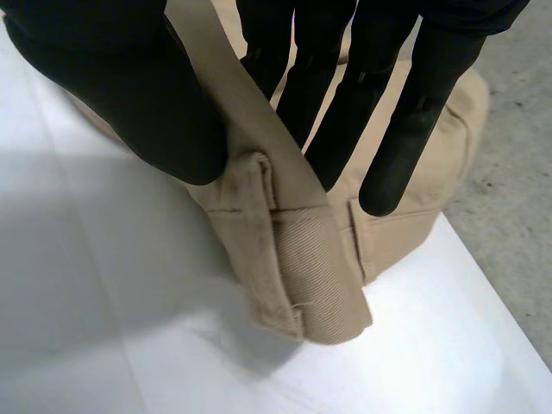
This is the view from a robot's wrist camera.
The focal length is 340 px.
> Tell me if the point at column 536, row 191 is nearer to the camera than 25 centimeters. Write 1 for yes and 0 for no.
0
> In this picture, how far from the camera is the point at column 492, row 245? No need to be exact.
49 centimeters
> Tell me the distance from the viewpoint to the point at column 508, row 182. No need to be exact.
47 centimeters
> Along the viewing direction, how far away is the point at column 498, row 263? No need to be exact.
49 centimeters
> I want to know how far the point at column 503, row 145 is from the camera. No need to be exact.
47 centimeters
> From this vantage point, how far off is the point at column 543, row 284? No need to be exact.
46 centimeters
